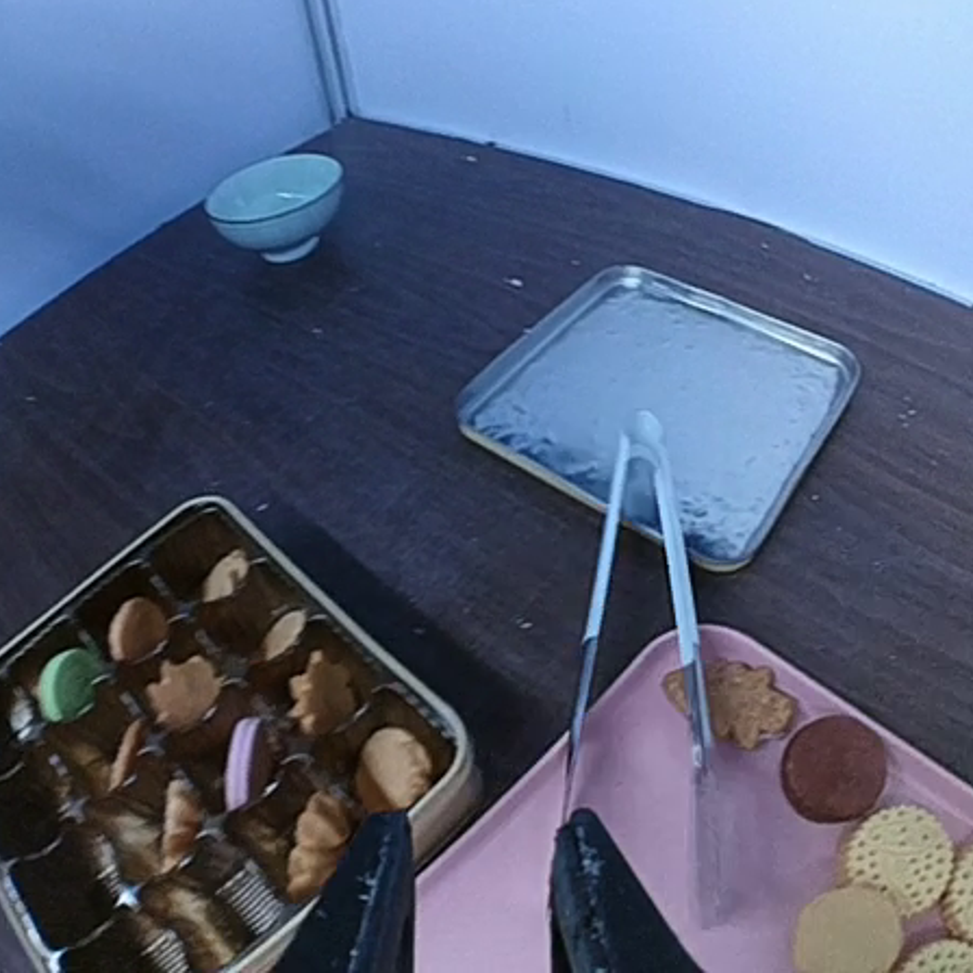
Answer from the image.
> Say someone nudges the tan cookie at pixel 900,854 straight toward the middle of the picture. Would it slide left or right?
left
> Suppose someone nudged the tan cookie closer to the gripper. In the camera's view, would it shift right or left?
left
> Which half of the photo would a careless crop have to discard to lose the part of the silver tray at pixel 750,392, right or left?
right
